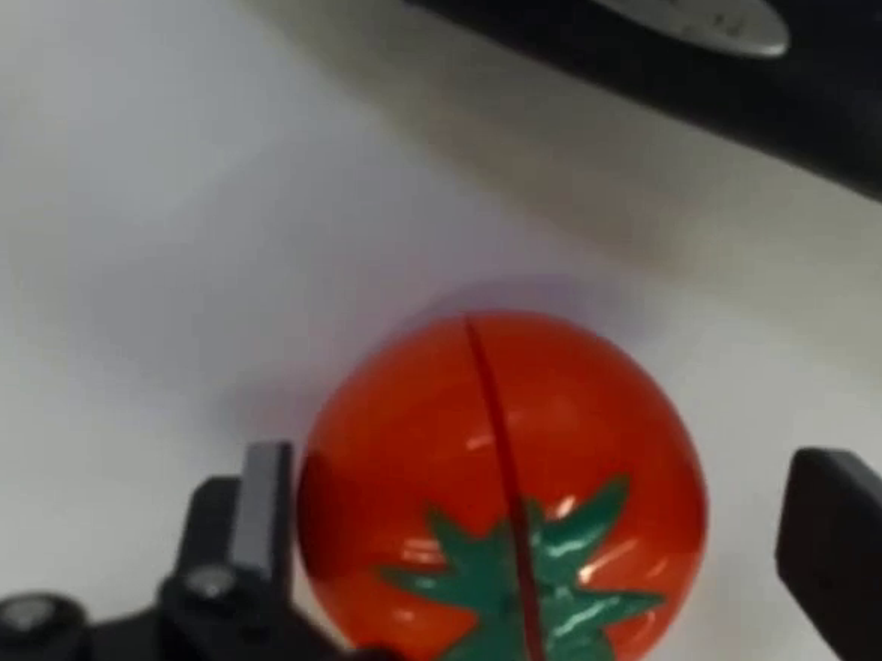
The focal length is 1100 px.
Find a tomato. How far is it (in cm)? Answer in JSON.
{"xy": [502, 487], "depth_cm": 13.8}
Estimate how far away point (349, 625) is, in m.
0.150
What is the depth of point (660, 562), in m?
0.147
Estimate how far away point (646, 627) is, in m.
0.151
